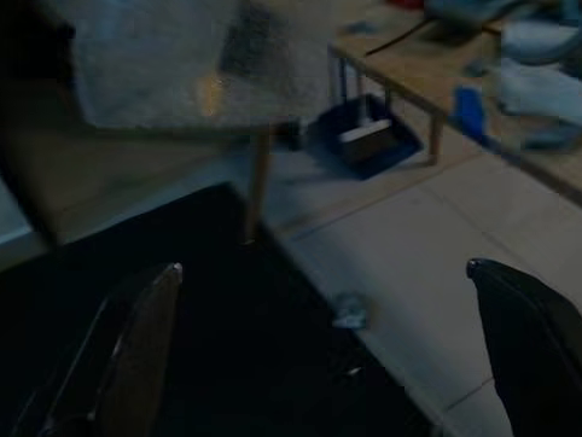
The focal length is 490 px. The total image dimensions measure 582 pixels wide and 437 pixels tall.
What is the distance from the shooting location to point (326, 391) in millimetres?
985

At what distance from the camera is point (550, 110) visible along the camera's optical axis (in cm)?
34.8

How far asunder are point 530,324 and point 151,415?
0.219 feet

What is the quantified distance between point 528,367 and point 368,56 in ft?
1.48

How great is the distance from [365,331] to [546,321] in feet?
3.44

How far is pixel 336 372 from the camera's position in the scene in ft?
3.33

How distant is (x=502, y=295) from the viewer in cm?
9.3

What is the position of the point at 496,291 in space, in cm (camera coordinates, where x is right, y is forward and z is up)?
(4.0, 9.6, -1.4)

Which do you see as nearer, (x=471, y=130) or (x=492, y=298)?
(x=492, y=298)

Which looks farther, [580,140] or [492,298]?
[580,140]

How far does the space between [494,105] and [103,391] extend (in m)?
0.37

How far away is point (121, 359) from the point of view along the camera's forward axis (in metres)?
0.07

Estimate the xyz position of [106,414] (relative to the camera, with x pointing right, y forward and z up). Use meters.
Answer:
(-0.026, 0.069, -0.027)

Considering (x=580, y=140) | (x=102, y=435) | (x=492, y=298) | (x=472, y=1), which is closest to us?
(x=102, y=435)

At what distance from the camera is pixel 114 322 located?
8.0cm

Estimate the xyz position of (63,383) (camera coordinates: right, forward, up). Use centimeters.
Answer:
(-3.3, 7.0, -2.4)

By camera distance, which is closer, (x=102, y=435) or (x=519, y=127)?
(x=102, y=435)

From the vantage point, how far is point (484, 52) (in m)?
0.43

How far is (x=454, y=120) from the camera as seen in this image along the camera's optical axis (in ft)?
1.23

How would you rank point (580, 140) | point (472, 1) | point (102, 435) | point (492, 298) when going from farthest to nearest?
point (472, 1), point (580, 140), point (492, 298), point (102, 435)

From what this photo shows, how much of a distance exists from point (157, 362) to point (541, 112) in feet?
1.13

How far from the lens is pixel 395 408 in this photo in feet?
3.07

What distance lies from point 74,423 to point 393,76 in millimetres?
433
